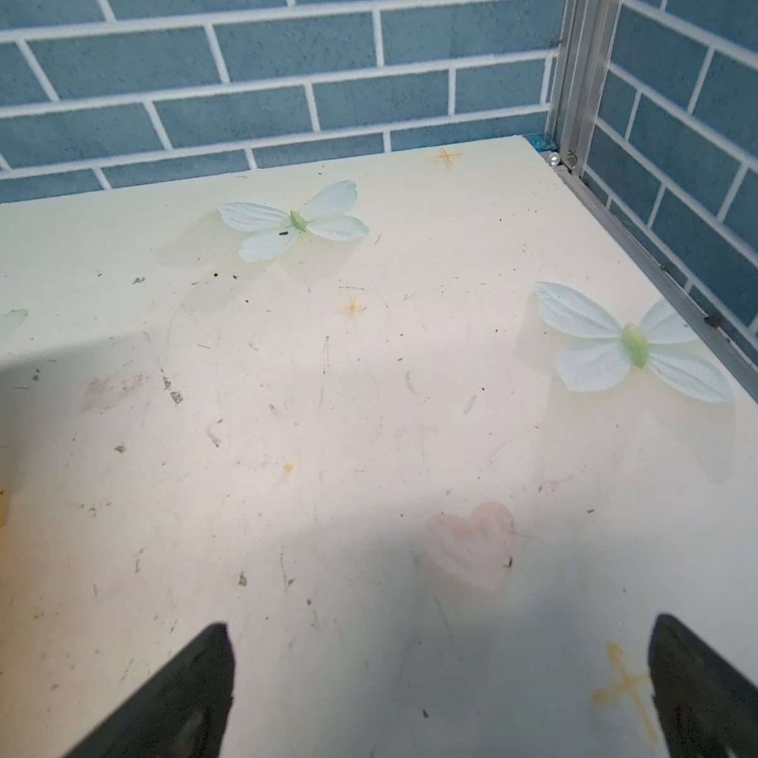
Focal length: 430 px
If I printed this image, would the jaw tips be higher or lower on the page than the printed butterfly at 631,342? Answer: lower
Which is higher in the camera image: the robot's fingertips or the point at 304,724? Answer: the robot's fingertips
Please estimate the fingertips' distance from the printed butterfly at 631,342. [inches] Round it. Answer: 8
